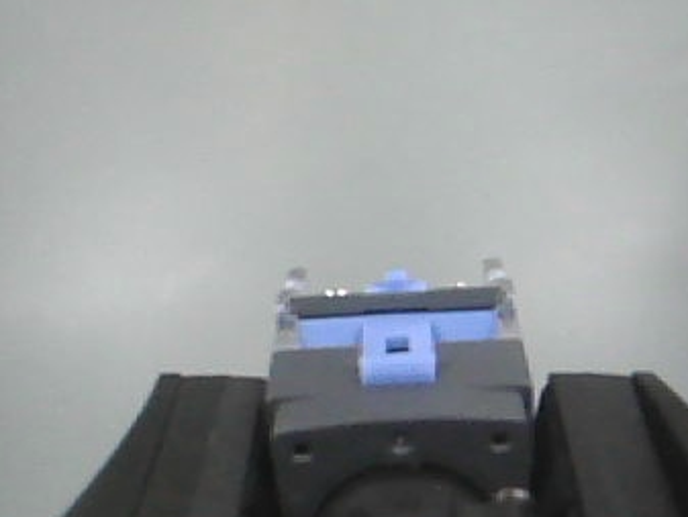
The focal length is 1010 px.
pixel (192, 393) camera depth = 111 mm
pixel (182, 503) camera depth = 95 mm
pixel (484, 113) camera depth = 1699 mm
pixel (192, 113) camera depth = 1739 mm
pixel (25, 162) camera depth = 1687 mm
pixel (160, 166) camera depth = 1661 mm
